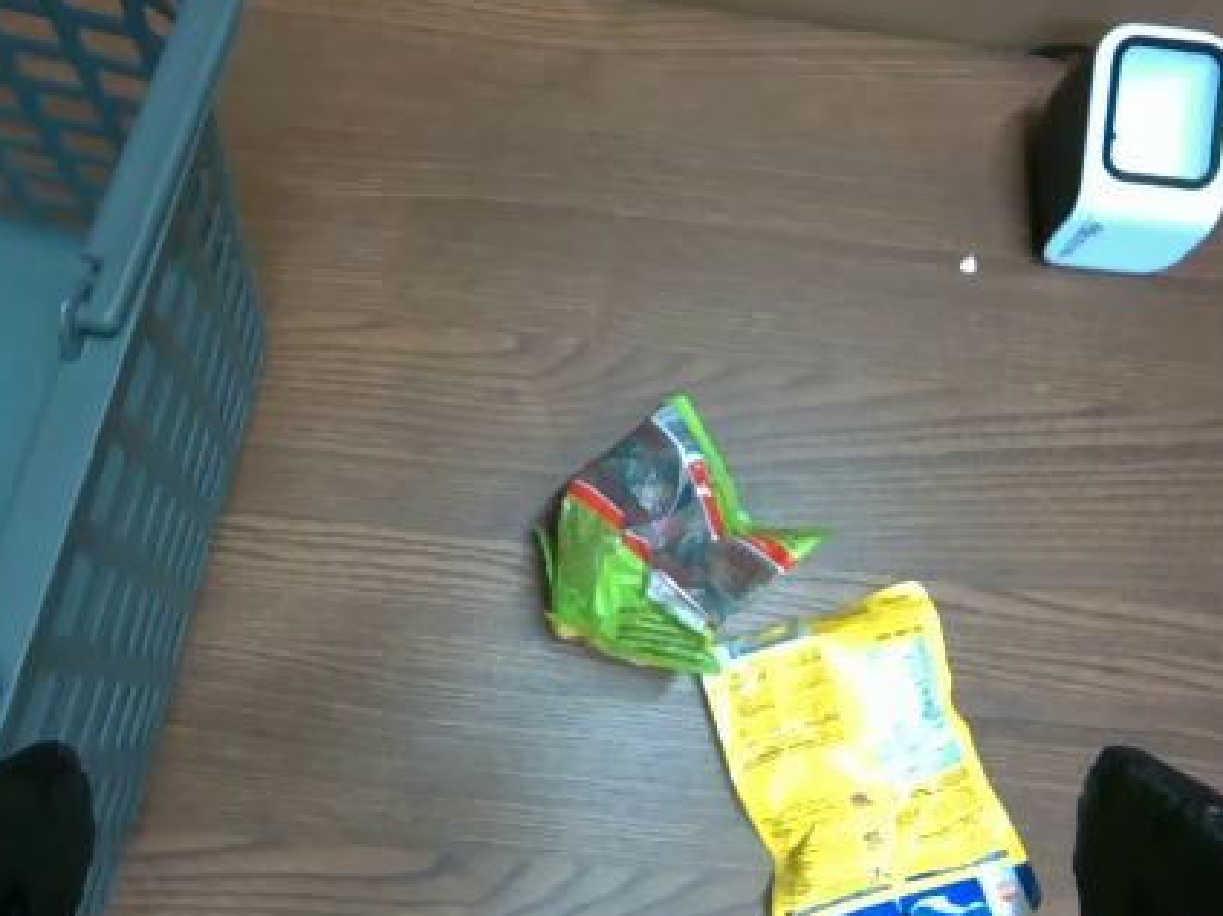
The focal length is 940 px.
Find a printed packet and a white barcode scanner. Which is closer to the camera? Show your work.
Printed packet: at (871, 804), depth ≈ 47.8 cm
White barcode scanner: at (1134, 140), depth ≈ 54.6 cm
Comparison: 47.8 < 54.6
Closer to the camera: printed packet
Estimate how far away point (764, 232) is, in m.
0.587
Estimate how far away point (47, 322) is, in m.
0.506
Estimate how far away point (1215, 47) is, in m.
0.544
